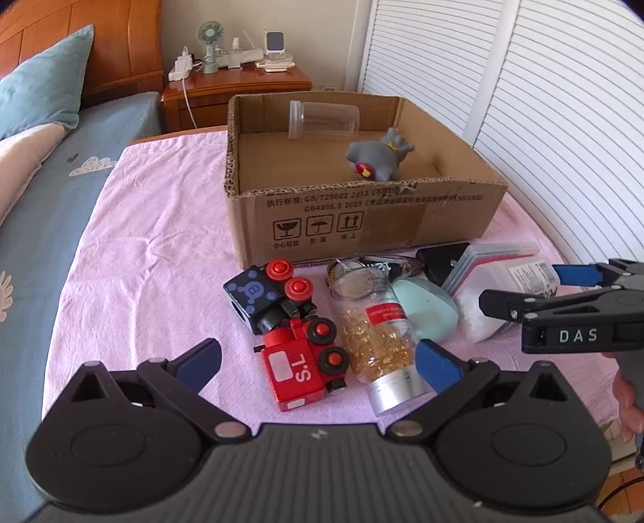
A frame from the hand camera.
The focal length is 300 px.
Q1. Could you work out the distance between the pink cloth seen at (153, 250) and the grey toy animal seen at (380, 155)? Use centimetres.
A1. Around 23.7 centimetres

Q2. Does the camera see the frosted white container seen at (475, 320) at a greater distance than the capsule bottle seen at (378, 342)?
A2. Yes

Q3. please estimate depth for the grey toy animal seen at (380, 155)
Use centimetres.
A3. Around 27.8 centimetres

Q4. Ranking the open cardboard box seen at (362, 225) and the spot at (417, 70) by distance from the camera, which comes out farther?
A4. The spot at (417, 70)

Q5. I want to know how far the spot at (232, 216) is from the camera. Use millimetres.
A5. Around 194 millimetres

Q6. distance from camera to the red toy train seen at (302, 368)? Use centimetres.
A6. Around 16.8 centimetres

